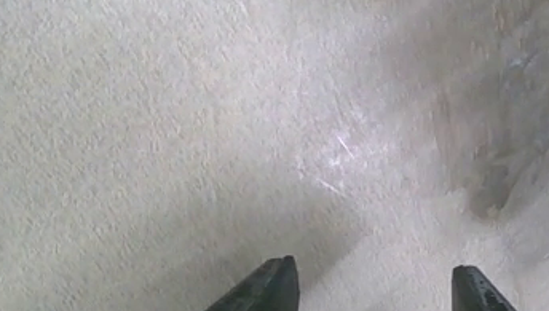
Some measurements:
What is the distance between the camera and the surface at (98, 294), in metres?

0.158 metres.

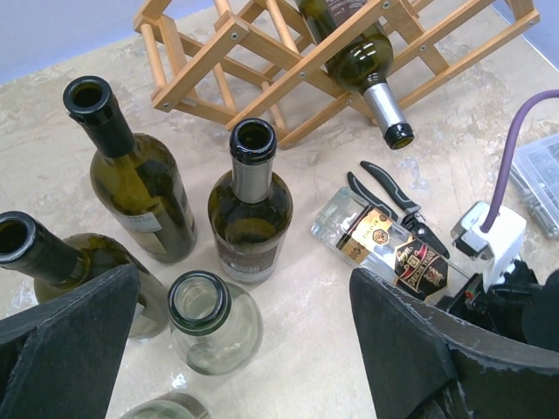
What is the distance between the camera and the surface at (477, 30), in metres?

0.688 metres.

